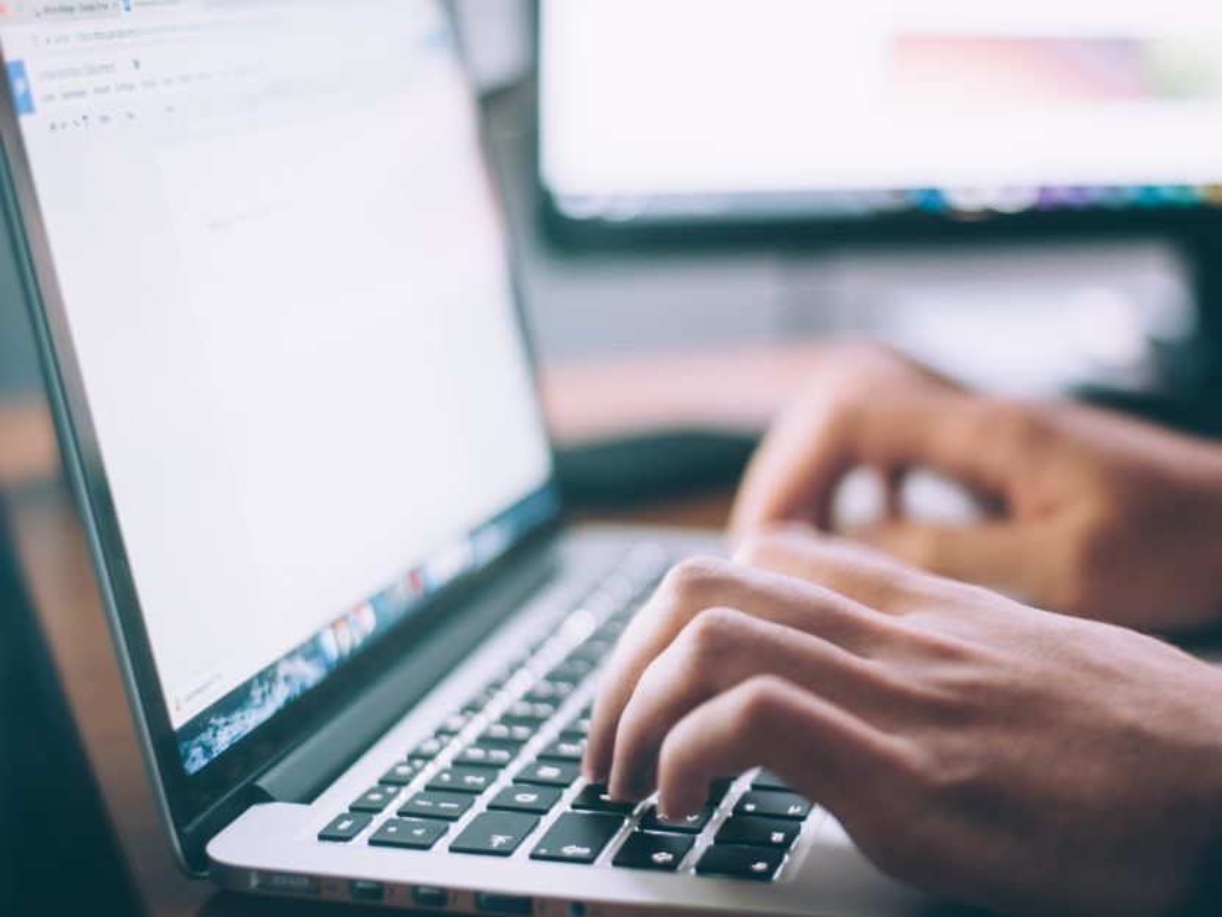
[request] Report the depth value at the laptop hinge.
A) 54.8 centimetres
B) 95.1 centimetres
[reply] A) 54.8 centimetres
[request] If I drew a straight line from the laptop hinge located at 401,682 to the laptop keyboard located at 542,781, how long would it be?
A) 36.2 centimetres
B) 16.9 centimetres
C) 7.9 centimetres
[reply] C) 7.9 centimetres
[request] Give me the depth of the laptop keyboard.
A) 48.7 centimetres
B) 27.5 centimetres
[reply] A) 48.7 centimetres
